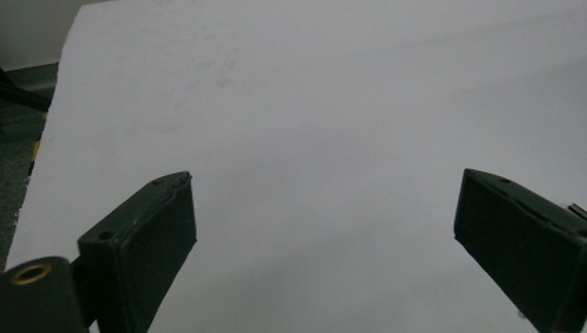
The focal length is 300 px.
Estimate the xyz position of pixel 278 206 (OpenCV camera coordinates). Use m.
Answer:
(-0.008, 0.020, 0.155)

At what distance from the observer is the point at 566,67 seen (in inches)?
8.90

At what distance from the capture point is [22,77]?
3.490 ft

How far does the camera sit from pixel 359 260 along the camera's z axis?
136 millimetres

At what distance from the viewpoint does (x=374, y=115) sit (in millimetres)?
196

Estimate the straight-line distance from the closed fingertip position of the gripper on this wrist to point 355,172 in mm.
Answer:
60

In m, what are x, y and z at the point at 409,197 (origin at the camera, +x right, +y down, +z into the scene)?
(0.060, 0.016, 0.157)

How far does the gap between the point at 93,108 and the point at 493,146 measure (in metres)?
0.261

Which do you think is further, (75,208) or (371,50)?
(371,50)

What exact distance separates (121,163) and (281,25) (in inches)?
7.25

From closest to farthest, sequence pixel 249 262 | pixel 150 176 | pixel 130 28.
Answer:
1. pixel 249 262
2. pixel 150 176
3. pixel 130 28

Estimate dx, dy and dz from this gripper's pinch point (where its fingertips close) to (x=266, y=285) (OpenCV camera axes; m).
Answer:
(-0.021, 0.044, 0.017)

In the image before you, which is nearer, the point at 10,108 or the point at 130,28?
the point at 130,28

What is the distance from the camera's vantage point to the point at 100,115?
0.201 metres

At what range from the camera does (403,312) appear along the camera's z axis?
12.2cm

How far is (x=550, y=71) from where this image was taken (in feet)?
0.734

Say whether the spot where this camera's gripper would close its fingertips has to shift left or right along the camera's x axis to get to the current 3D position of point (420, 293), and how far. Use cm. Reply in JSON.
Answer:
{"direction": "right", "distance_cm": 4.4}

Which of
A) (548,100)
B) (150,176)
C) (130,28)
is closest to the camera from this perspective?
(150,176)

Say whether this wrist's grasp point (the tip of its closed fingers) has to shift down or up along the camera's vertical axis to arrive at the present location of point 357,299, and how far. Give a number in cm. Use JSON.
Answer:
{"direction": "down", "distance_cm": 4.8}

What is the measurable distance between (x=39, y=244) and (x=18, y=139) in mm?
1089

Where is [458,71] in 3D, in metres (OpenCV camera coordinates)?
(0.124, -0.072, 0.225)

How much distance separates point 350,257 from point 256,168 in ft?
0.231

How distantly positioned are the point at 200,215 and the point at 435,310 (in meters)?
0.116

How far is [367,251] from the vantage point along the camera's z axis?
5.47 inches

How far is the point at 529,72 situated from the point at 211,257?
25.6 cm

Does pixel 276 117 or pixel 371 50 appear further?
pixel 371 50

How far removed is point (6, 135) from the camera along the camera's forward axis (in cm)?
94.5
